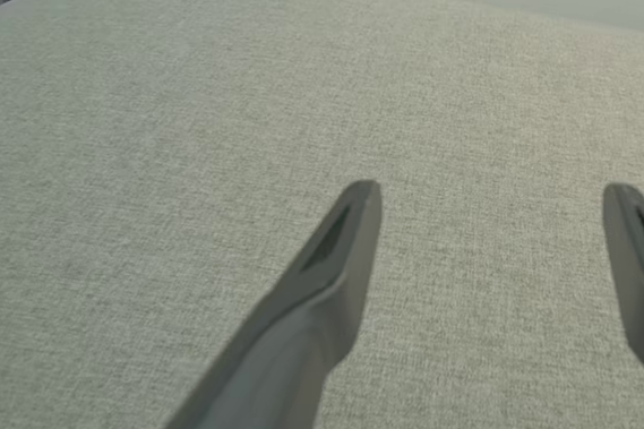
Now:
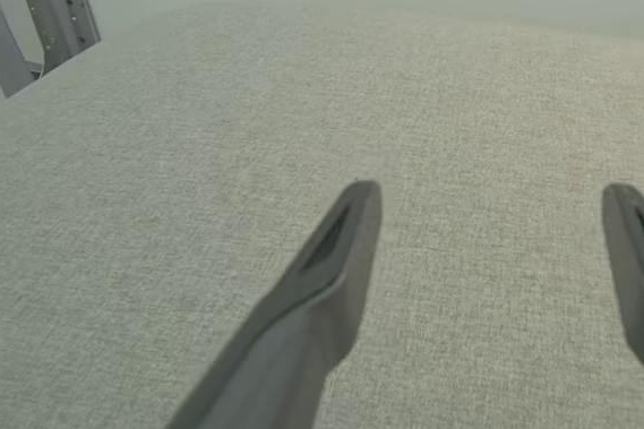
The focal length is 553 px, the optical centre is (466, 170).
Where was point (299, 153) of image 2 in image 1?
[211, 119]
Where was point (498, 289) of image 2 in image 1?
[407, 261]
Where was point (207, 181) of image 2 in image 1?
[109, 145]
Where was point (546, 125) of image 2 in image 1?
[474, 98]
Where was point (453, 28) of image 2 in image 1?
out of view
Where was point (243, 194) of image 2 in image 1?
[146, 159]
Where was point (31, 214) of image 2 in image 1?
out of view
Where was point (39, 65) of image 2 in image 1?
out of view
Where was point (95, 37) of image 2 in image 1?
out of view
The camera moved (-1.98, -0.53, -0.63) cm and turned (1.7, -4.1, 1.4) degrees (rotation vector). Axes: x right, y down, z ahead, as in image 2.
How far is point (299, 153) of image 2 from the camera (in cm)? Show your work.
In image 1: (211, 119)
Lens distortion: small
With the camera's turn undone = (211, 119) rotated by (-1.7, 4.1, -1.4) degrees = (257, 142)
Shift in x = 257 − 299 = -42 px
Pixels from centre = 257 − 466 = -209 px
Depth = (focal length × move right − pixels from centre × move ahead) ÷ shift = (553 × (-1.98) − (-209) × (-0.63)) ÷ (-42) = (-1094.94 − 131.67) ÷ (-42) = -1226.61 ÷ (-42) = 29.2 cm
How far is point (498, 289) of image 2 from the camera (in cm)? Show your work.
In image 1: (407, 261)
Lens distortion: small
With the camera's turn undone = (407, 261) rotated by (-1.7, 4.1, -1.4) degrees = (449, 278)
Shift in x = 449 − 498 = -49 px
Pixels from centre = 449 − 466 = -17 px
Depth = (focal length × move right − pixels from centre × move ahead) ÷ shift = (553 × (-1.98) − (-17) × (-0.63)) ÷ (-49) = (-1094.94 − 10.71) ÷ (-49) = -1105.65 ÷ (-49) = 22.6 cm
